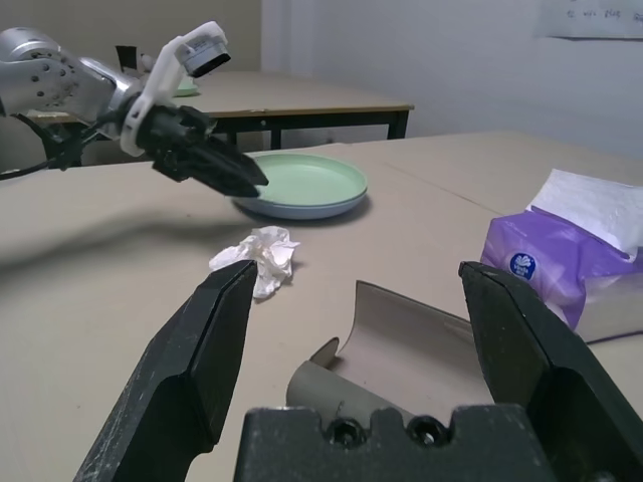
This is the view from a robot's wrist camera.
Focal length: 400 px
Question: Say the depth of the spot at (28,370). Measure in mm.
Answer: 242 mm.

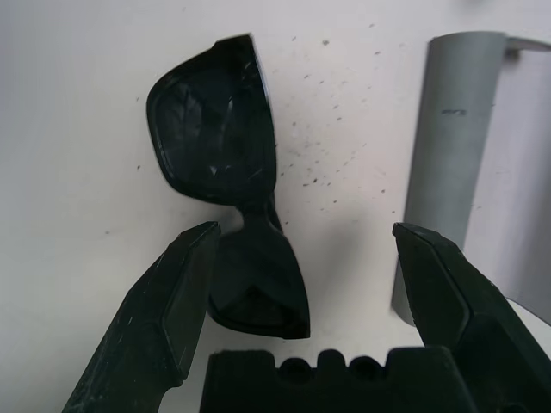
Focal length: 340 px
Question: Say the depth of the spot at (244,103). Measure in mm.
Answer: 134 mm.

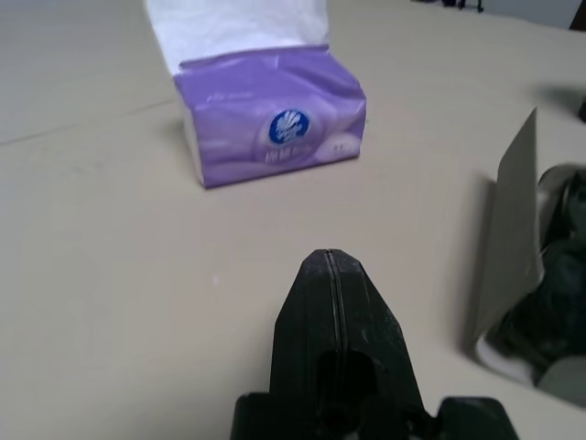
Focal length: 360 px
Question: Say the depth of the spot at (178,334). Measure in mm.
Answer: 157 mm.

